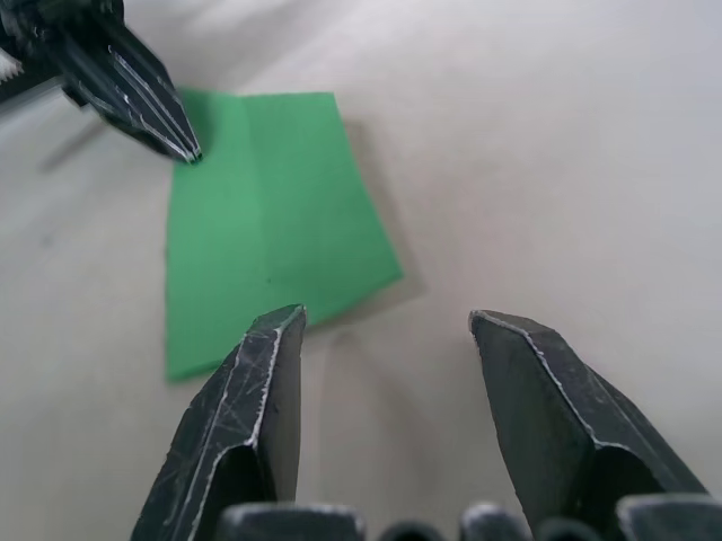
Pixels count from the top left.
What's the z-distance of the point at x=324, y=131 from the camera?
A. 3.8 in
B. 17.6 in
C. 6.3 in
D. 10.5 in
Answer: C.
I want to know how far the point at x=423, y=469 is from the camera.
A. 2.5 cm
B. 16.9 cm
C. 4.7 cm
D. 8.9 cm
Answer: D.
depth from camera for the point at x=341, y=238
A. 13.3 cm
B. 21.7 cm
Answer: A.
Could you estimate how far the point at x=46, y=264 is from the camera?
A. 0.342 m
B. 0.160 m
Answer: B.
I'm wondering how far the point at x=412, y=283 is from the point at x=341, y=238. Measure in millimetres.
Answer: 27 mm
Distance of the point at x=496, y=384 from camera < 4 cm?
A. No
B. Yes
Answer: A.
